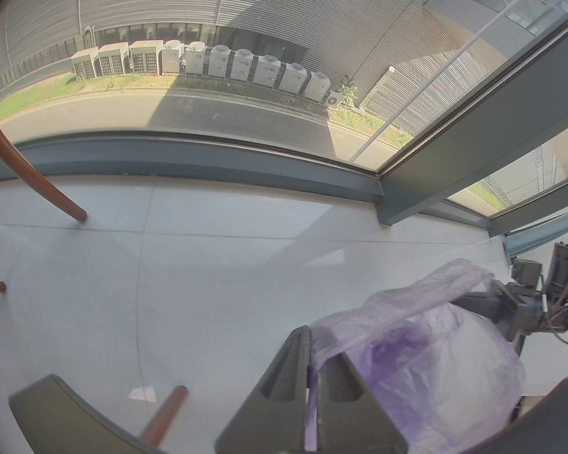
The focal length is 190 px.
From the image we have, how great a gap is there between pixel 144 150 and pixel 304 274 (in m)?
0.46

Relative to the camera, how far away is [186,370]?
275mm

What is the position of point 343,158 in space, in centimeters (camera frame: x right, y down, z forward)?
(16.5, -19.6, 49.8)

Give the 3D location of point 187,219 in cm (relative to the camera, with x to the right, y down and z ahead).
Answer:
(-20.4, -1.7, 37.9)

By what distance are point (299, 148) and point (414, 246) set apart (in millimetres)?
529

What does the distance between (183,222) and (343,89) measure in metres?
0.43

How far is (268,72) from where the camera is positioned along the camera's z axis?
1.091 ft

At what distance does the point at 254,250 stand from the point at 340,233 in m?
0.23

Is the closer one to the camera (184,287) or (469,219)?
(184,287)

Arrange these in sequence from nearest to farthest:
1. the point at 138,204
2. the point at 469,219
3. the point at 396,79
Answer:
the point at 396,79, the point at 138,204, the point at 469,219

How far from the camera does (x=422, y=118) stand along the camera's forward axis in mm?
348

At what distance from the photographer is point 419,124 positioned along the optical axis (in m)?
0.37

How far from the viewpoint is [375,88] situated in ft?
1.00

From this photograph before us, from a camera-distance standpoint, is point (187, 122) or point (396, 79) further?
point (187, 122)

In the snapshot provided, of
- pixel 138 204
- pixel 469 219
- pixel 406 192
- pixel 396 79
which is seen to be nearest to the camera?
pixel 396 79

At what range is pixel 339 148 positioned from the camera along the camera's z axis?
46.8 centimetres

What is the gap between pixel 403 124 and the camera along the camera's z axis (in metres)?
0.38

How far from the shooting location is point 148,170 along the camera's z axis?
1.202 ft

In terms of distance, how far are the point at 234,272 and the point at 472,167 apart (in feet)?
1.82

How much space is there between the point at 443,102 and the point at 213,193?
1.893 ft

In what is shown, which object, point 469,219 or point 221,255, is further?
point 469,219

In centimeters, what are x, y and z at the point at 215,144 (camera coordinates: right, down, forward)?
(-16.0, -18.8, 40.4)

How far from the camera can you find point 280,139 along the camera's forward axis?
439 millimetres
